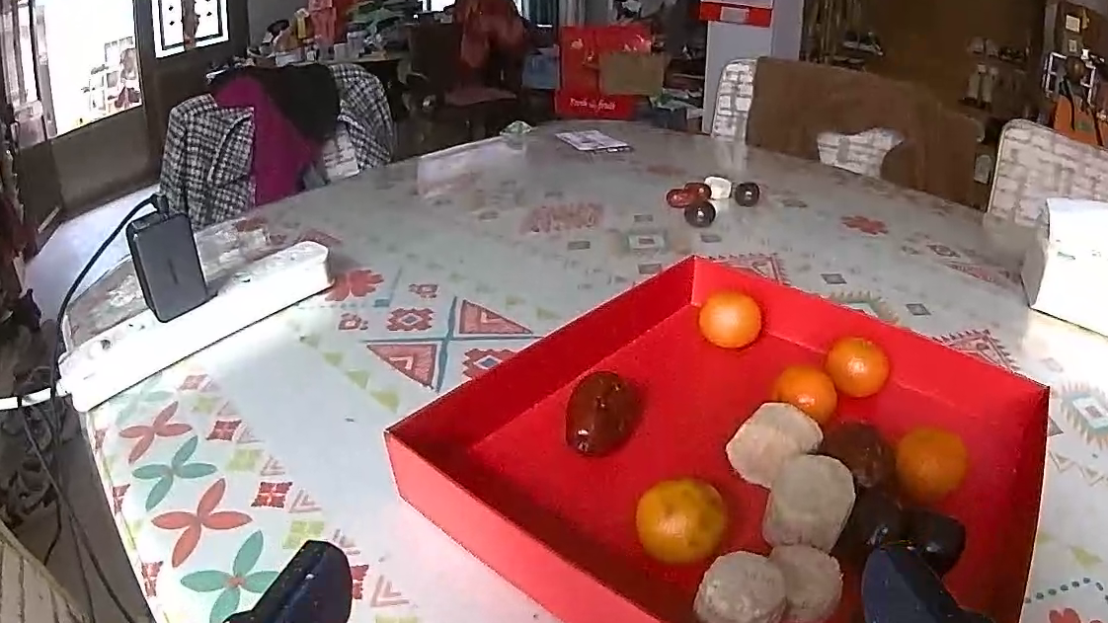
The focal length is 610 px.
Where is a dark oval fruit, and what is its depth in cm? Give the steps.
Position in the image: (601, 409)
Edges: (603, 371), (603, 454)
Apparent size = 454 - 371 = 83 px
Real size ≈ 3.8 cm
Depth = focal length * real size / apparent size = 610 * 3.8 / 83 = 27.9 cm
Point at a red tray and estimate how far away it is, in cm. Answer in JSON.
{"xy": [481, 462], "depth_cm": 26.3}
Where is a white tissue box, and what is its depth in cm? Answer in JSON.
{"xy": [1068, 288], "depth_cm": 39.4}
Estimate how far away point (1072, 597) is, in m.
0.193
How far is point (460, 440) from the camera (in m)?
0.264
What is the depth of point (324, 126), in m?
0.950
